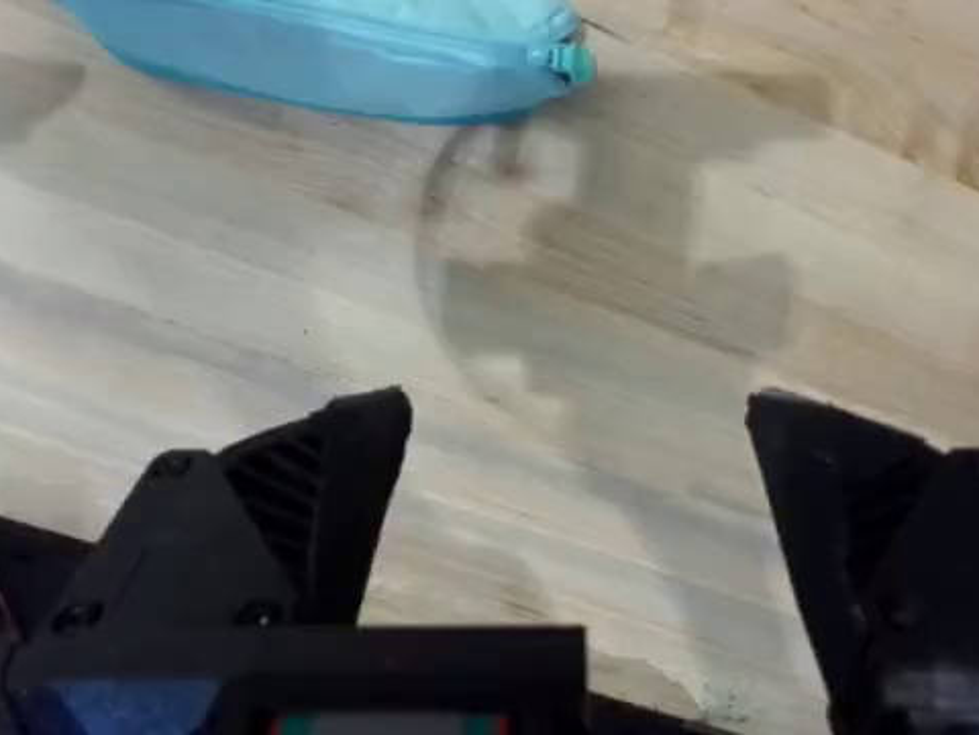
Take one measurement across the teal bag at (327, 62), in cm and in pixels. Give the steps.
True span ≈ 21.6 cm
Endpoints: (125, 62), (592, 62)
Apparent span = 592 - 125 = 467 px
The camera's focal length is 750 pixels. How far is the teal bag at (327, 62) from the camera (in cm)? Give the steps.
Depth = focal length * true span / apparent span = 750 * 21.6 / 467 = 34.7 cm
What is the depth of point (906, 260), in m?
0.426
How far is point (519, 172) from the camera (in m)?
0.402
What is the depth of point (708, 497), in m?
0.460
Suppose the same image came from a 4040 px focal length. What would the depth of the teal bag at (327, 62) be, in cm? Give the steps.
Depth = focal length * true span / apparent span = 4040 * 21.6 / 467 = 186.9 cm
